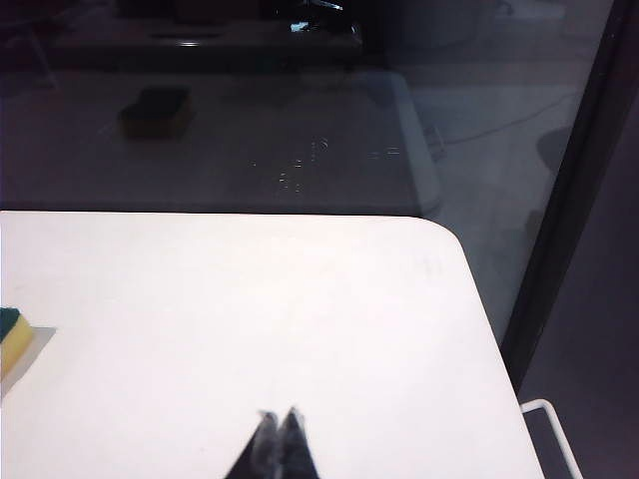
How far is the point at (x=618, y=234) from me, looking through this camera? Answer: 427 millimeters
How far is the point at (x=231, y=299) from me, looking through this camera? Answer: 353 millimeters
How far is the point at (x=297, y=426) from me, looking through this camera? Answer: 269 millimeters
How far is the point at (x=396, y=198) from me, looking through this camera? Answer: 470 millimeters
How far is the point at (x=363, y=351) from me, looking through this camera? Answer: 312 millimeters
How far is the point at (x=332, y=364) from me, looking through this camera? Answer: 304 millimeters
